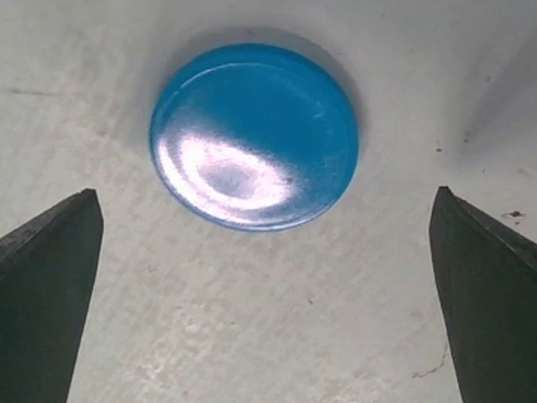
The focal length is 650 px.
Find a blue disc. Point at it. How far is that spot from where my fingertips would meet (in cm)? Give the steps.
Where the fingertips would meet: at (263, 205), depth ~ 14.9 cm
Blue disc: at (253, 124), depth ~ 15.2 cm
Ahead = object depth - fingertip depth = 15.2 - 14.9 = 0.3 cm
Right of the fingertips ~ -0.2 cm
Down from the fingertips ~ -1.9 cm
Distance = sqrt(ahead**2 + right**2 + down**2) = sqrt(0.3**2 + (-0.2)**2 + (-1.9)**2) = 1.9 cm
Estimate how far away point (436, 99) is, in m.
0.149
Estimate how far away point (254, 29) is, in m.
0.144
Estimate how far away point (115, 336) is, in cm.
19.9
